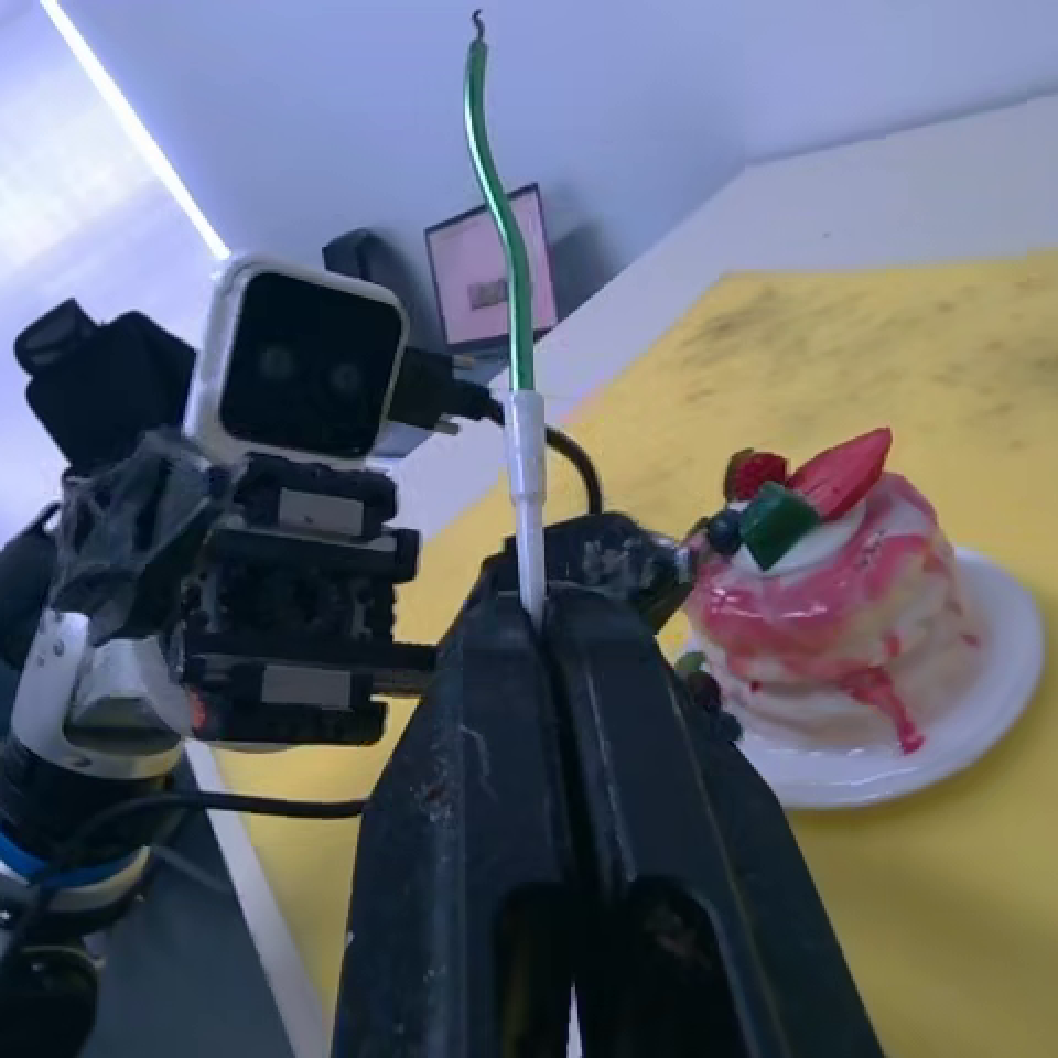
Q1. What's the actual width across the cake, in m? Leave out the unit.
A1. 0.081

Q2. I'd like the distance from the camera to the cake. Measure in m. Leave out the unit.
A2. 0.248

